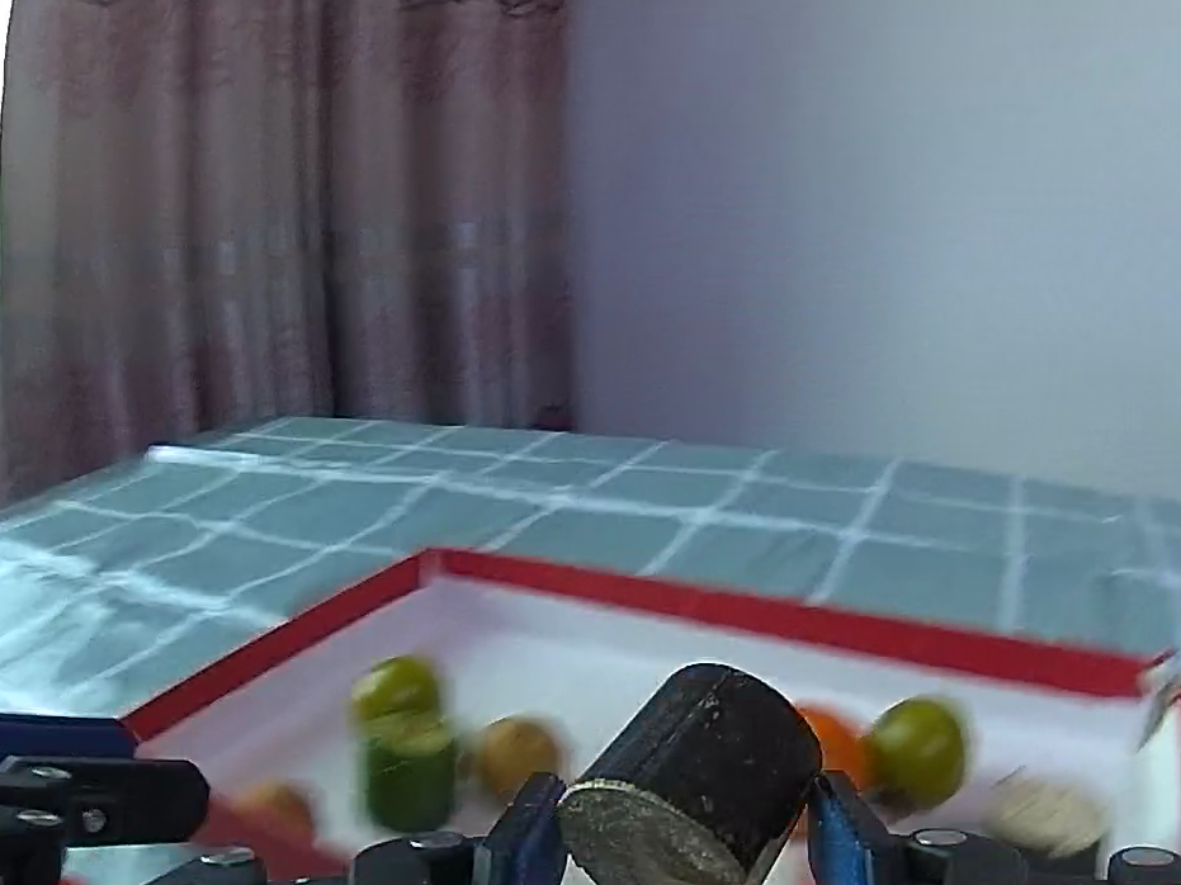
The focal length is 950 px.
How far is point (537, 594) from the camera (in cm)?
40.9
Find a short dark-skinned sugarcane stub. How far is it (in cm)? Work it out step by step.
Position in the image: (679, 819)
Endpoints: (607, 748), (781, 847)
Size in pixels = sqrt((781 - 607)^2 + (847 - 748)^2) = 200 px
Actual size ≈ 2.8 cm
Depth = focal length * actual size / size in pixels = 950 * 2.8 / 200 = 13.3 cm
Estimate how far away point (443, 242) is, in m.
1.30
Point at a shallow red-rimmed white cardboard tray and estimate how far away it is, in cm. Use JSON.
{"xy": [572, 647], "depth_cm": 40.0}
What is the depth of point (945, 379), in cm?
116.3
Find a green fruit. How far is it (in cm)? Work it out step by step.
Position in the image: (919, 739)
Endpoints: (903, 702), (937, 805)
Size in pixels = sqrt((937 - 903)^2 + (805 - 702)^2) = 108 px
Actual size ≈ 3.5 cm
Depth = focal length * actual size / size in pixels = 950 * 3.5 / 108 = 30.8 cm
